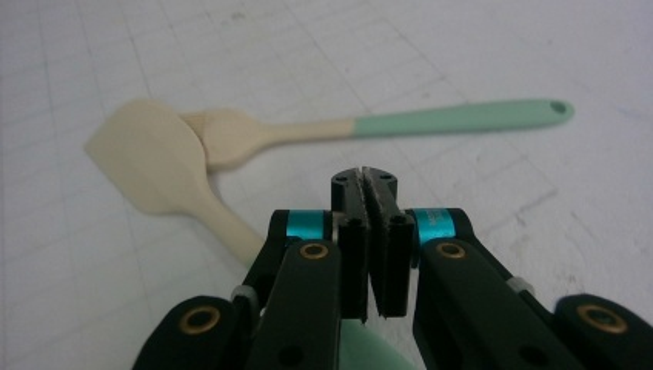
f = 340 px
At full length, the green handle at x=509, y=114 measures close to 4.1 inches.
